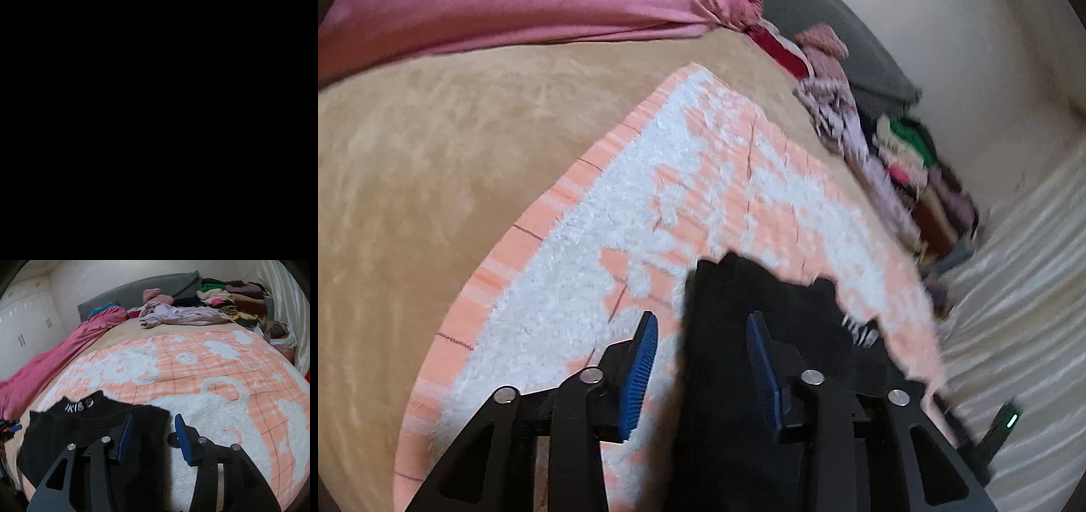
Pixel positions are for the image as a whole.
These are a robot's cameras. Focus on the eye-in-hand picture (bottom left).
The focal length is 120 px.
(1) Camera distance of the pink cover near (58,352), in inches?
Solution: Around 22.2 in
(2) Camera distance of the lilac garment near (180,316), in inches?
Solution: Around 24.3 in
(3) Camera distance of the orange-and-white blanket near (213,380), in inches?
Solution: Around 8.4 in
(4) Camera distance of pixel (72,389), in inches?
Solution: Around 12.7 in
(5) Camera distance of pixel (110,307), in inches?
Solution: Around 47.1 in
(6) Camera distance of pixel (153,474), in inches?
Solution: Around 4.3 in
